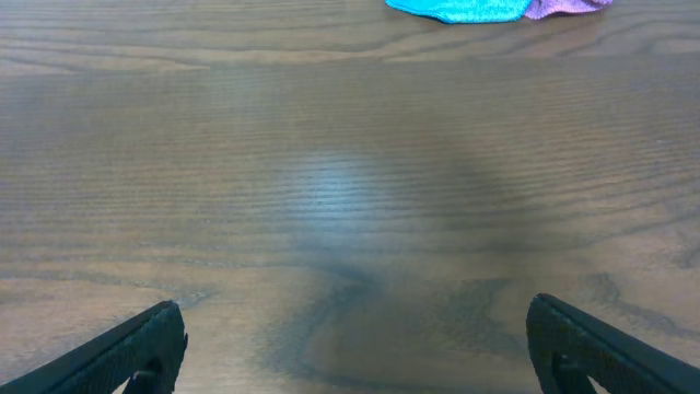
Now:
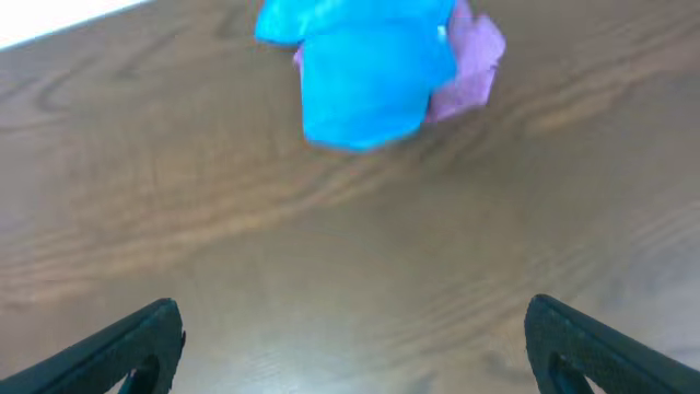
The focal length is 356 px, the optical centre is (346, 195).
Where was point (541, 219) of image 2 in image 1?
[685, 132]
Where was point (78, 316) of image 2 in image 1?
[26, 99]
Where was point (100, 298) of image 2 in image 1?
[65, 87]
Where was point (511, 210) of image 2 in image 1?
[639, 114]
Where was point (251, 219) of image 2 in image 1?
[290, 55]
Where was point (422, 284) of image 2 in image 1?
[505, 164]
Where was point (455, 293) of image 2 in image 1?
[553, 185]
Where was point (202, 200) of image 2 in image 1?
[239, 29]
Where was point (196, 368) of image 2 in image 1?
[146, 187]
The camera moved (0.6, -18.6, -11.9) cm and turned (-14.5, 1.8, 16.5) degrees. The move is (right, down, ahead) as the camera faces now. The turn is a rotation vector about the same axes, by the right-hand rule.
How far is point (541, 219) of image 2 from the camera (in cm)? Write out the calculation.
In image 1: (685, 132)
Lens distortion: small
Corrected for the turn = (685, 132) rotated by (14.5, -1.8, -16.5) degrees = (655, -68)
Parallax in y = -68 − 219 = -287 px
Pixels from centre = -68 − 195 = -263 px
Depth = (focal length × move down − pixels from centre × move ahead) / parallax = (356 × (-18.6) − (-263) × (-11.9)) / (-287) = (-6621.6 − 3129.7) / (-287) = -9751.3 / (-287) = 34.0 cm
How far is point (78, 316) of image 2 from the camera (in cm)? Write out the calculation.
In image 1: (26, 99)
Lens distortion: small
Corrected for the turn = (26, 99) rotated by (14.5, -1.8, -16.5) degrees = (-49, 102)
Parallax in y = 102 − 316 = -214 px
Pixels from centre = 102 − 195 = -93 px
Depth = (focal length × move down − pixels from centre × move ahead) / parallax = (356 × (-18.6) − (-93) × (-11.9)) / (-214) = (-6621.6 − 1106.7) / (-214) = -7728.3 / (-214) = 36.1 cm
